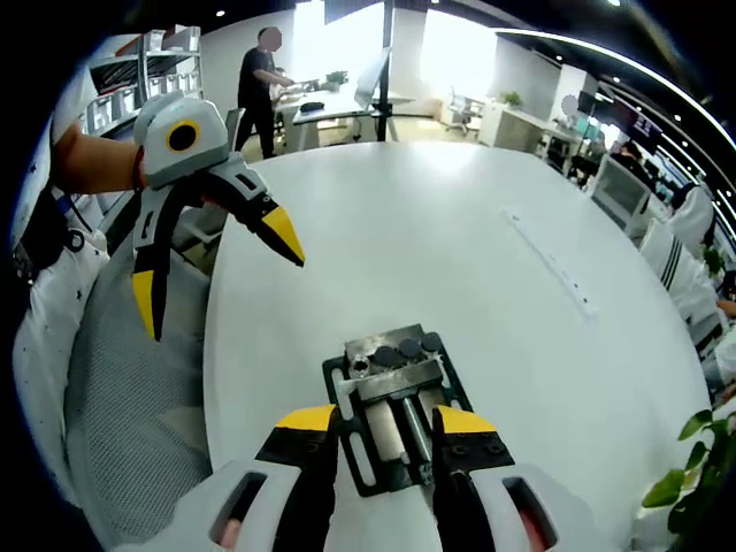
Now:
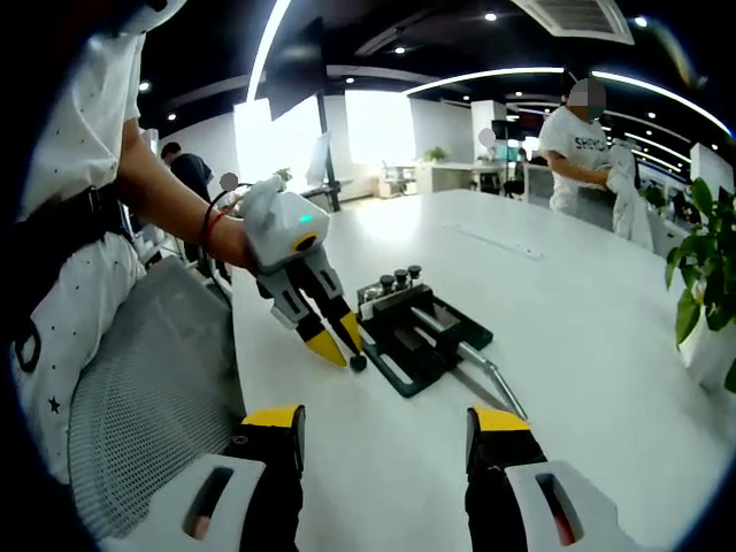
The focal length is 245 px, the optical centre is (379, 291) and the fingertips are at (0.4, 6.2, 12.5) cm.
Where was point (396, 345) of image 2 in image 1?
[369, 438]
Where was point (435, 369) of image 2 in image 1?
[399, 484]
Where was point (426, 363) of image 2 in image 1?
[392, 473]
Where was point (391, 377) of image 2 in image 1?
[354, 468]
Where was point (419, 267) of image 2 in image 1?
[437, 340]
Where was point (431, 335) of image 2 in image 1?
[409, 450]
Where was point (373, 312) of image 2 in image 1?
[351, 400]
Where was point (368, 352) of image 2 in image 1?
[340, 428]
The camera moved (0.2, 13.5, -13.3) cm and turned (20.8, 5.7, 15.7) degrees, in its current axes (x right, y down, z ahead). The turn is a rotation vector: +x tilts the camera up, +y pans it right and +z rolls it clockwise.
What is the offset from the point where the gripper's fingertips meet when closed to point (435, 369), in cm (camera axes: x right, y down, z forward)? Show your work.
Same point in image 1: (399, 484)
Lens distortion: too large to triangulate
Estimated depth ≈ 23.1 cm
Right of the camera ≈ 5.6 cm
Down from the camera ≈ 7.7 cm
From the fingertips = (right, down, depth) − fingertips = (5.6, 7.7, 23.1) − (0.4, 6.2, 12.5) = (5.2, 1.5, 10.6) cm
Is that point where the fingertips would close? no
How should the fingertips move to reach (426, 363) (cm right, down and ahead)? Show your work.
Same point in image 1: (392, 473)
Lens distortion: too large to triangulate
Estimated depth ≈ 23.5 cm
Right of the camera ≈ 4.7 cm
Down from the camera ≈ 7.2 cm
From the fingertips = (right, down, depth) − fingertips = (4.7, 7.2, 23.5) − (0.4, 6.2, 12.5) = (4.3, 1.0, 11.0) cm
Is that point where the fingertips would close? no
